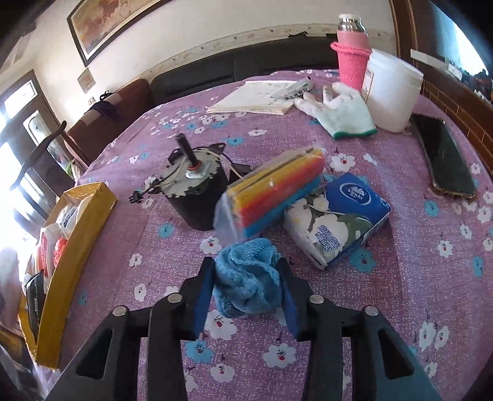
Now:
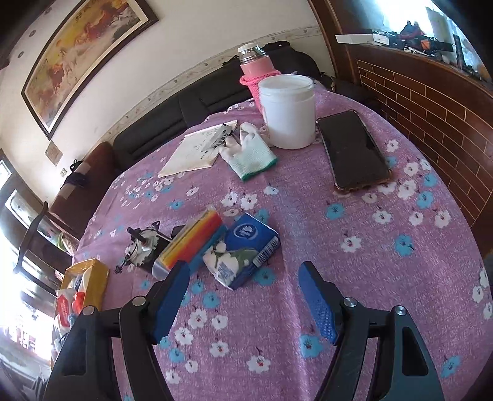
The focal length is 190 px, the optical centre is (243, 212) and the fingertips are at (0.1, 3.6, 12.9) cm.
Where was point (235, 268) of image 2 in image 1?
[343, 239]
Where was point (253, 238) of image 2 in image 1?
[367, 205]
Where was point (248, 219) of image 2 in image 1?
[356, 180]
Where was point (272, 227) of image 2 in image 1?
[384, 200]
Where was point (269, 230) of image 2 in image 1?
[383, 202]
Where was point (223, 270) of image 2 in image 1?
[325, 238]
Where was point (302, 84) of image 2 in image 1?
[413, 70]
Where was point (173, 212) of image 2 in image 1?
[228, 148]
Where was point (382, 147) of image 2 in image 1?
[467, 166]
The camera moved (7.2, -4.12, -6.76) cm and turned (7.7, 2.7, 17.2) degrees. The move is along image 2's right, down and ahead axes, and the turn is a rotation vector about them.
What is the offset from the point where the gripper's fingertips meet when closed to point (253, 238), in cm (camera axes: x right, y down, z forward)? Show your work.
In image 1: (367, 205)
Lens distortion: too large to triangulate
Depth by eye ≈ 19.1 cm
Right of the camera = (x − centre x) × depth ÷ focal length = (253 − 243) × 19.1 ÷ 190 = 1.0 cm
Down from the camera = (y − centre y) × depth ÷ focal length = (238 − 212) × 19.1 ÷ 190 = 2.6 cm
Offset = (right, down, depth) − fingertips = (1.0, 2.6, 19.1) − (0.1, 3.6, 12.9) = (0.9, -1.0, 6.2) cm
Is that point where the fingertips would close? no
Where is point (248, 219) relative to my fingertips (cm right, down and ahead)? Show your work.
In image 1: (356, 180)
Lens distortion: too large to triangulate
Depth by eye ≈ 21.1 cm
Right of the camera = (x − centre x) × depth ÷ focal length = (248 − 243) × 21.1 ÷ 190 = 0.6 cm
Down from the camera = (y − centre y) × depth ÷ focal length = (219 − 212) × 21.1 ÷ 190 = 0.8 cm
Offset = (right, down, depth) − fingertips = (0.6, 0.8, 21.1) − (0.1, 3.6, 12.9) = (0.5, -2.8, 8.2) cm
Is that point where the fingertips would close? no
